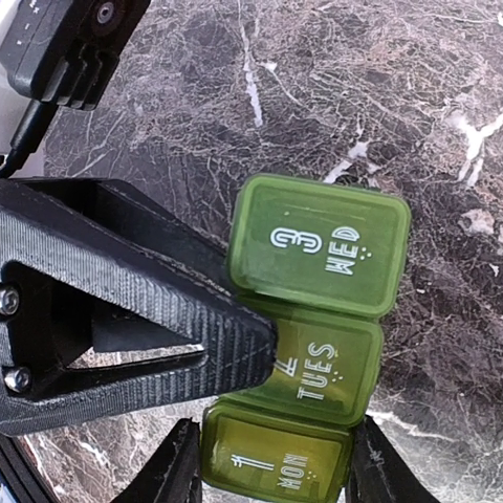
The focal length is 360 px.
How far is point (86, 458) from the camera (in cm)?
20.2
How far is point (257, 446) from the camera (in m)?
0.083
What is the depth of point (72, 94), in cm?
8.8
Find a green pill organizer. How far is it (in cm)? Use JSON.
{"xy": [318, 245], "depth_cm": 8.0}
